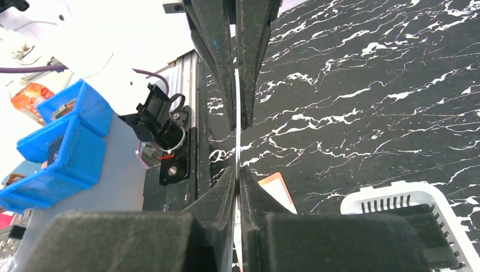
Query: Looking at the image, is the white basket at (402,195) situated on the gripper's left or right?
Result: right
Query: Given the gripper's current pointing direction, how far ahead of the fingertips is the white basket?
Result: 4.8 centimeters
